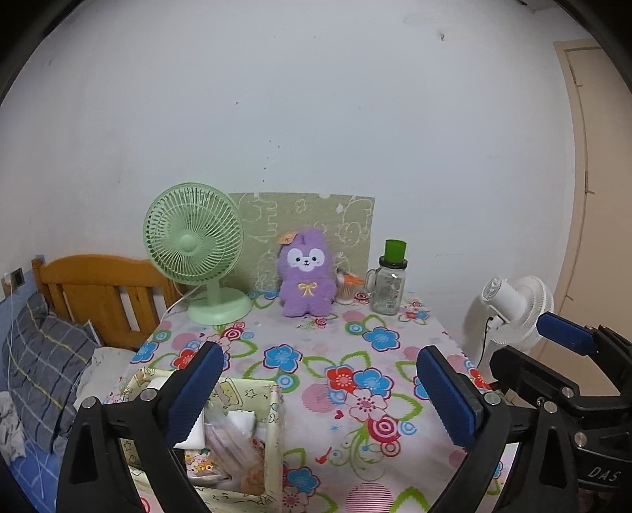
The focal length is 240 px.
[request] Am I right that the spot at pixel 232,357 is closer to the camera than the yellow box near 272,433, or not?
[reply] no
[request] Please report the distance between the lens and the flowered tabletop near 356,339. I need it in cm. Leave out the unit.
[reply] 50.8
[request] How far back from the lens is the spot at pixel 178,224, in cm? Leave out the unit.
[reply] 39.2
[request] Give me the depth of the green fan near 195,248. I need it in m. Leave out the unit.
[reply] 0.415
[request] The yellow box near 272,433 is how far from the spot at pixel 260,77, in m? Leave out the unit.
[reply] 0.749
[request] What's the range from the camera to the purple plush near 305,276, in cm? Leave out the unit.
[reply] 57.4
